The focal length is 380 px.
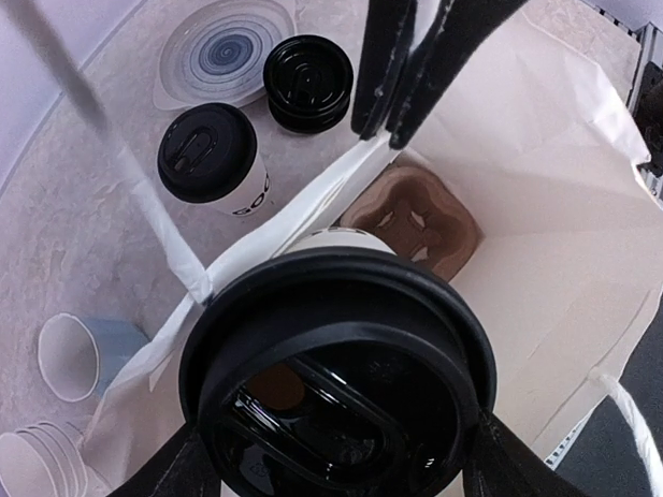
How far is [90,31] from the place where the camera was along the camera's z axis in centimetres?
45.4

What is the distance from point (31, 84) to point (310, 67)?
448 millimetres

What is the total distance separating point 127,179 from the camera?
41.9 centimetres

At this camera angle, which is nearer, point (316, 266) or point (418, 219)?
point (316, 266)

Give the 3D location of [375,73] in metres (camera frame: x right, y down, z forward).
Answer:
(0.009, -0.035, 0.070)

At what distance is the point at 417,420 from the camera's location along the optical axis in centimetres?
8.6

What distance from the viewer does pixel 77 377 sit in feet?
0.94

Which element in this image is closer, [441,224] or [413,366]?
[413,366]

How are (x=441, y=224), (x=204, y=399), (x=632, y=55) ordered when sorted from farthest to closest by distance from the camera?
(x=632, y=55), (x=441, y=224), (x=204, y=399)

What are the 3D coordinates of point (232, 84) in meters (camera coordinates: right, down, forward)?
(-0.119, -0.197, 0.416)

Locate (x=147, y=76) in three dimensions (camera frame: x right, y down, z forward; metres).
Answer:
(-0.253, -0.236, 0.444)

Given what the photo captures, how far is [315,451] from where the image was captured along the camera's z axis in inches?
3.52

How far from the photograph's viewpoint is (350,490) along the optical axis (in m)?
0.09

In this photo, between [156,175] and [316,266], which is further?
[156,175]

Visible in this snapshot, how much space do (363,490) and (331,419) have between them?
2.4 cm

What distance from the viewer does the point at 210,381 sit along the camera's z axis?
3.07 inches

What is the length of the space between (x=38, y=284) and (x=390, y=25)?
1.791ft

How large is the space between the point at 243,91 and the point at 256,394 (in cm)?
40.4

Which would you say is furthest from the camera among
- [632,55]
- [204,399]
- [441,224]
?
[632,55]

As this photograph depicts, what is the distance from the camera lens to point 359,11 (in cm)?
43.4

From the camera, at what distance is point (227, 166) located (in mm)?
281

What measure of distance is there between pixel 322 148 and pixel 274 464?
357mm

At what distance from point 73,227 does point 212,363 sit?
1.500ft
